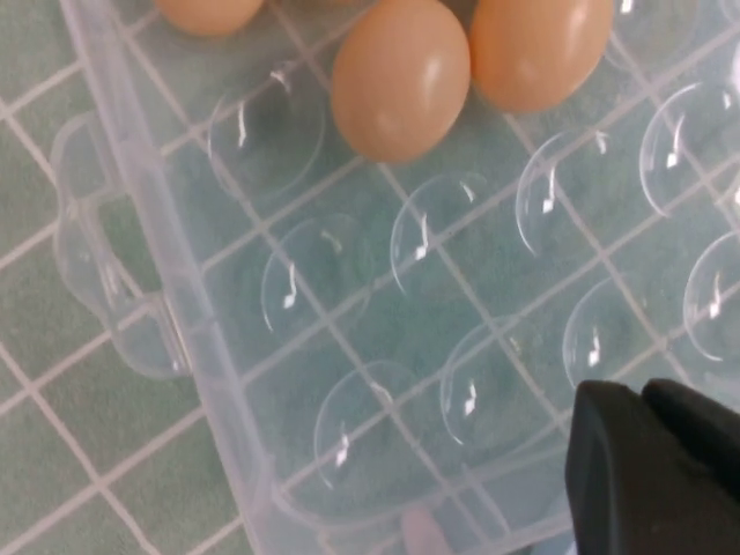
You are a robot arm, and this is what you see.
Taking depth into account, what's the distance between the box near column 175, row 301 and the egg near column 399, row 75? Answer in inches. Digits only. 4.5
Tell me the distance from the viewpoint to point column 90, row 396. Answer in inches. Digits only. 10.1
I need to know which is nearer the camera, the egg near column 399, row 75 or point column 162, row 488. egg near column 399, row 75
Find out if the box near column 175, row 301 is farther than 4 inches from the camera yes
depth from camera for point column 177, row 186
Answer in inches. Digits only. 10.1
For this image, determine the depth of point column 264, row 457. Answer in inches. Digits only. 10.2
Need depth of point column 441, row 111 from the camera. Answer in inches. Digits only. 9.0
